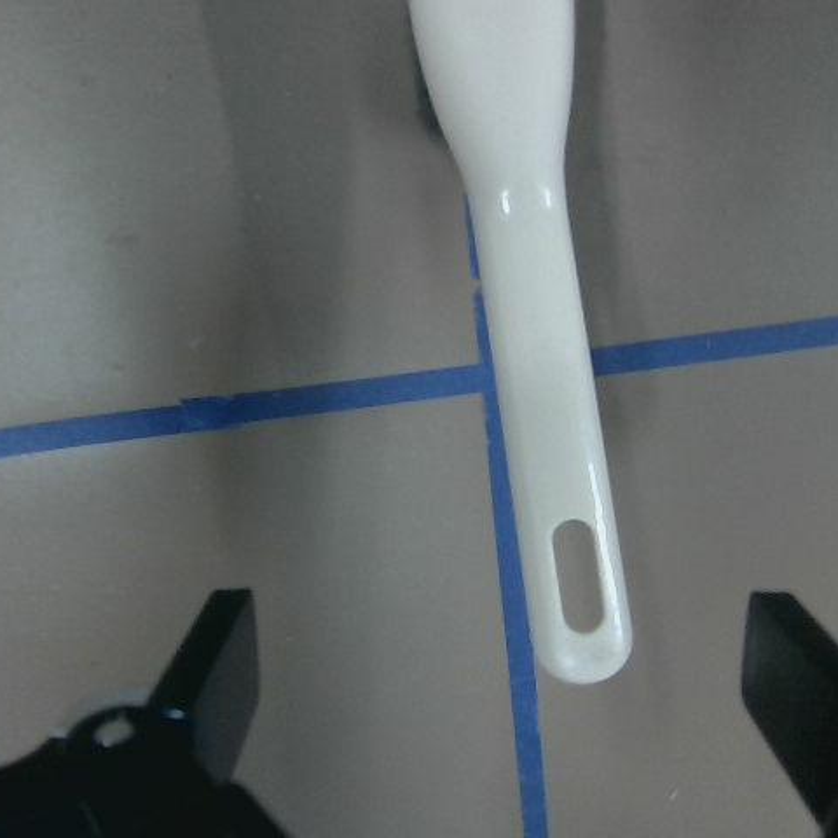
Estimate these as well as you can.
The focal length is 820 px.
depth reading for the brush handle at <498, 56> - 7.2 inches.
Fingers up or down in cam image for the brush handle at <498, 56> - Up.
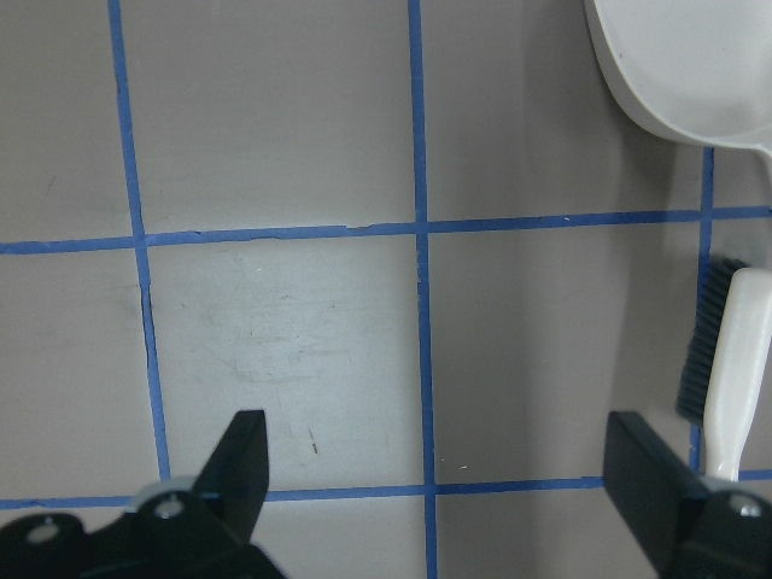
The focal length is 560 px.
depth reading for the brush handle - 16.9 inches.
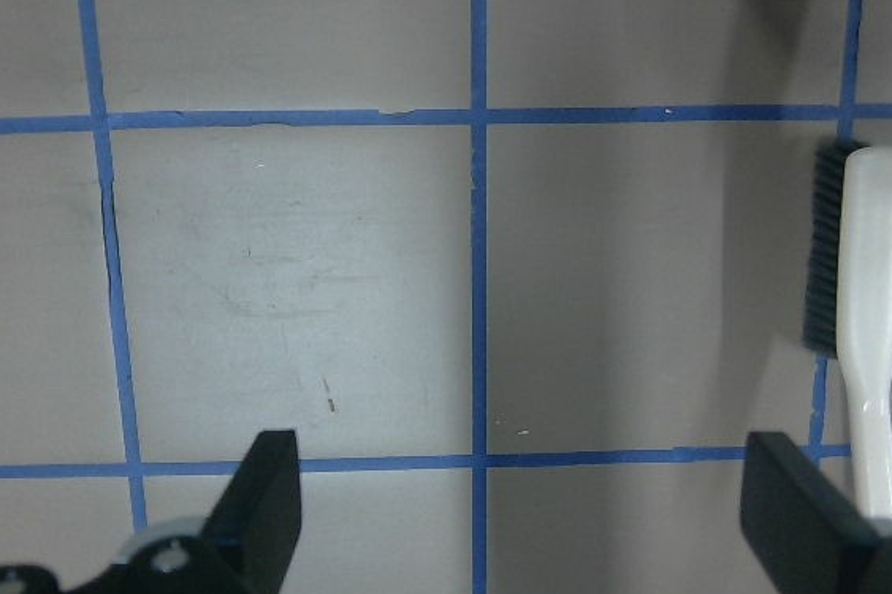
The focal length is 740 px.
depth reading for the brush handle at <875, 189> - 17.2 inches.
